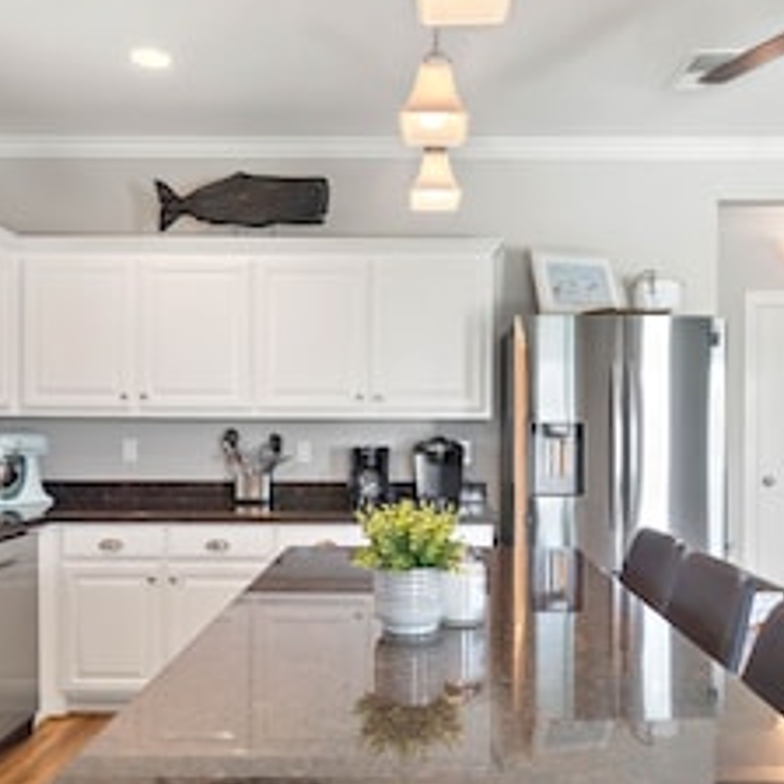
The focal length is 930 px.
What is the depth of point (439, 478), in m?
4.367
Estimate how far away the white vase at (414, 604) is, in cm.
160.9
